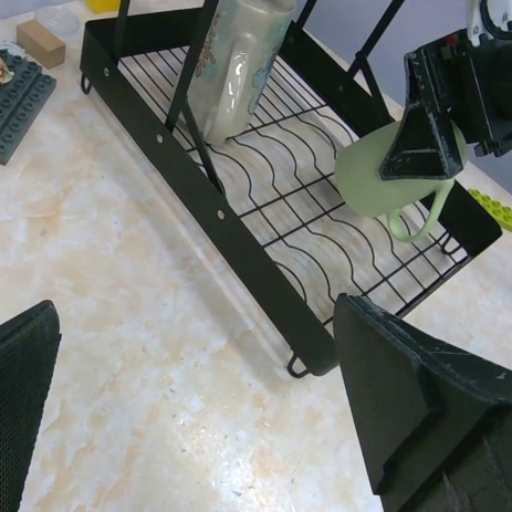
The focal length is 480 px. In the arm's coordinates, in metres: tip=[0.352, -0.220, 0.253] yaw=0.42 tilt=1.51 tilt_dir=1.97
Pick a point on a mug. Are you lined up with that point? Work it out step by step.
Mug: pixel (378, 197)
Spot straight below the gripper: (113, 469)
Error right in the image ≈ 0.210 m
Error up in the image ≈ 0.228 m
Image right, in the arm's axes = (cos(yaw), sin(yaw)) = (cos(0.42), sin(0.42)) = (0.913, 0.408)
Image up, in the arm's axes = (-sin(yaw), cos(yaw)) = (-0.408, 0.913)
Move = error right × image right + error up × image up = 0.210 × (0.913, 0.408) + 0.228 × (-0.408, 0.913) = (0.099, 0.294) m
New position = tip + move = (0.352, -0.220) + (0.099, 0.294) = (0.451, 0.074) m
Distance to move = √(0.099² + 0.294²) = 0.310 m
Lined up (within 0.02 m)? 0.310 ≥ 0.02, so no
